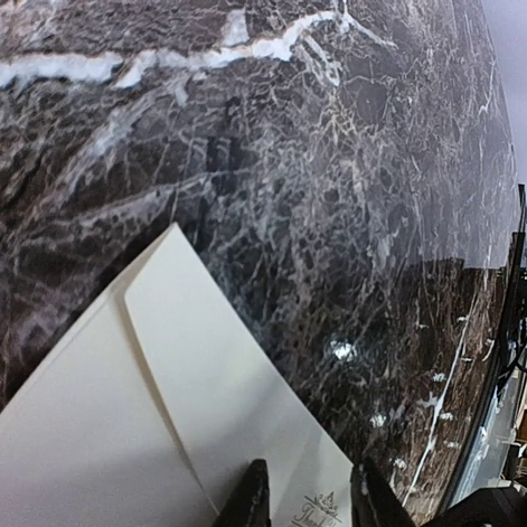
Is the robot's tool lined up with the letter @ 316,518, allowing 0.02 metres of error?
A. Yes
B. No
B
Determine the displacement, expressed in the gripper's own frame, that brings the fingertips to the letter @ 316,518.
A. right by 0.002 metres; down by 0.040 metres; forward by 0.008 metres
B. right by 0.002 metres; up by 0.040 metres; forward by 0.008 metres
A
